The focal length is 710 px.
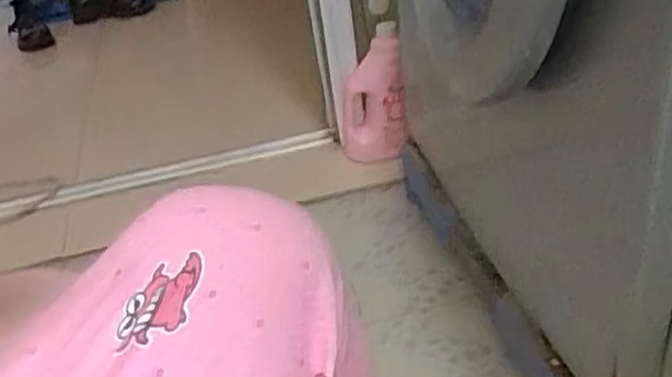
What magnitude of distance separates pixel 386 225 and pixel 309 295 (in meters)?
0.733

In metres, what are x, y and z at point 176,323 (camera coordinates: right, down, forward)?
(-0.064, 0.054, 0.284)

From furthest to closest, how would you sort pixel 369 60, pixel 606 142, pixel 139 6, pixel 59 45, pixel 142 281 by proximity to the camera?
1. pixel 139 6
2. pixel 59 45
3. pixel 369 60
4. pixel 606 142
5. pixel 142 281

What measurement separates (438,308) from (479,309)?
54mm

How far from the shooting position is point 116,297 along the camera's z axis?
29.2 cm

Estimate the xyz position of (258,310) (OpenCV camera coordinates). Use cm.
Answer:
(-3.2, 5.1, 29.5)

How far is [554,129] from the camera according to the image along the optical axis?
1093mm

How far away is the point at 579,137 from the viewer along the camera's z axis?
107.6 centimetres

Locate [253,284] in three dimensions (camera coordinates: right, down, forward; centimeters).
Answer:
(-3.4, 4.0, 29.7)

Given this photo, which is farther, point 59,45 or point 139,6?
point 139,6

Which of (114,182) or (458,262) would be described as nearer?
(458,262)

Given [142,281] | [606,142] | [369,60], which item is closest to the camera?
[142,281]

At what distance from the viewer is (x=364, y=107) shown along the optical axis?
120.7 centimetres

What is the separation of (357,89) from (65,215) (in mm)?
522

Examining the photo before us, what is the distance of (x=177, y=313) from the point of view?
28.4 centimetres

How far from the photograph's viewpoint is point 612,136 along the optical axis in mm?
1045

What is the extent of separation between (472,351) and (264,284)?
56.2cm

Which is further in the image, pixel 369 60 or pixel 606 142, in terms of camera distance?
pixel 369 60

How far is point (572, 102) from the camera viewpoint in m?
1.055

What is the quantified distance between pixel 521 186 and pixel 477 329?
39.3cm

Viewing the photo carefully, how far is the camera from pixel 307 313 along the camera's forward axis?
1.023 ft

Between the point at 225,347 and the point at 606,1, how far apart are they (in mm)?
511

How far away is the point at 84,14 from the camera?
2.220 metres
